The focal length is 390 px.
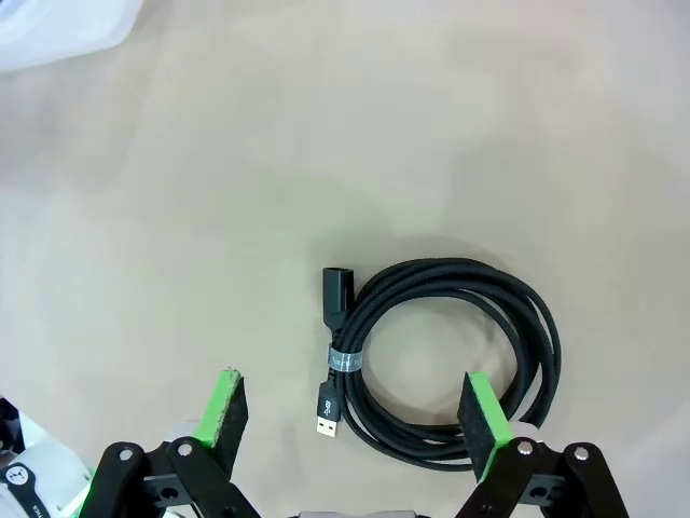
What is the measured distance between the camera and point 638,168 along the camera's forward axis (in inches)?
6.89

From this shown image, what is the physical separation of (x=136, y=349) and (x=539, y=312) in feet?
0.863

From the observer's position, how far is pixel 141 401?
0.255m

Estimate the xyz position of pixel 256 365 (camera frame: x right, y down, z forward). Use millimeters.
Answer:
(-56, 61, 231)

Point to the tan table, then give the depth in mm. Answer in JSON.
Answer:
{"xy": [325, 130], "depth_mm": 202}

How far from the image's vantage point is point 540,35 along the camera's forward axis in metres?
0.173

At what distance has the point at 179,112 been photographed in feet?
0.702

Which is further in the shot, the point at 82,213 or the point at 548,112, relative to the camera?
the point at 82,213

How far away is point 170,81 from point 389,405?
0.243 meters

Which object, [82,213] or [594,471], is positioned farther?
[82,213]

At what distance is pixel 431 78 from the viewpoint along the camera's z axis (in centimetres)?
18.8

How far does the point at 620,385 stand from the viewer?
196 mm

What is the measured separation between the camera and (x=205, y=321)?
233 millimetres

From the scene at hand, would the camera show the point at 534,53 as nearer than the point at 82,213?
Yes

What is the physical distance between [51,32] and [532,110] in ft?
0.939

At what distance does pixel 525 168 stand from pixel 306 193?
0.390 feet

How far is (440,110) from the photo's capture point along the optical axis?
0.191 meters

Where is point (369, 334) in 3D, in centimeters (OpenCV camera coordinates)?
(1.2, 3.8, 21.6)
